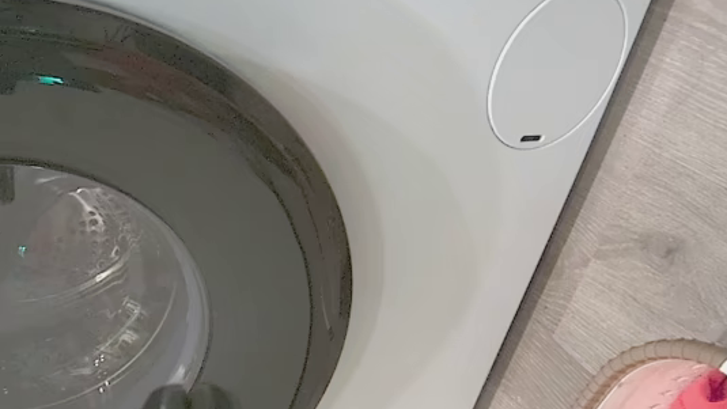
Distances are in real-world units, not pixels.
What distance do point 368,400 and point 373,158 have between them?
0.25m

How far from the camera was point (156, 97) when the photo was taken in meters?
0.37

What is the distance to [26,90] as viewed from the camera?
1.101 feet

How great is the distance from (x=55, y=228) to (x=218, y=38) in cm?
16.9

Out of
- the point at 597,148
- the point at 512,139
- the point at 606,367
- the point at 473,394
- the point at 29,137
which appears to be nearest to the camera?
the point at 29,137

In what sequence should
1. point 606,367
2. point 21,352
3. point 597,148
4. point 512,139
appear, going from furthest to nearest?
point 597,148 → point 512,139 → point 21,352 → point 606,367

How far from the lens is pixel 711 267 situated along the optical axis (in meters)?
0.55

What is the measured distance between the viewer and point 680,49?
57.1 cm

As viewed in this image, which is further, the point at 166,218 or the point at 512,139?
the point at 512,139

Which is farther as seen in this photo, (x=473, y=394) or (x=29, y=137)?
(x=473, y=394)

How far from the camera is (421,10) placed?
468mm

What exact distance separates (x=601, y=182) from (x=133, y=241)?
39.3 cm

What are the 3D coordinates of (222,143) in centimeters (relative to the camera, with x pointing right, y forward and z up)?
(-8.4, 40.3, 3.7)

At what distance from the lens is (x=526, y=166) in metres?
0.58

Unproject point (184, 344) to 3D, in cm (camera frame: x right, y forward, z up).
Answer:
(-13.9, 50.9, -11.0)

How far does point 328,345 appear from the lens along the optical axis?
1.709ft

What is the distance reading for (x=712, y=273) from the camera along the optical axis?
1.794 feet

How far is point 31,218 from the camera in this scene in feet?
1.37

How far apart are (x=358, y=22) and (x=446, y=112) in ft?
0.33

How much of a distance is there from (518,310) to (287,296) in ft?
0.87

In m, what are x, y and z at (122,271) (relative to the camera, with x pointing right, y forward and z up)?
(-0.177, 0.474, -0.048)

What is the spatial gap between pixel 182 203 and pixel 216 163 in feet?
0.12

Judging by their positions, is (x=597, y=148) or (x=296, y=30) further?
(x=597, y=148)
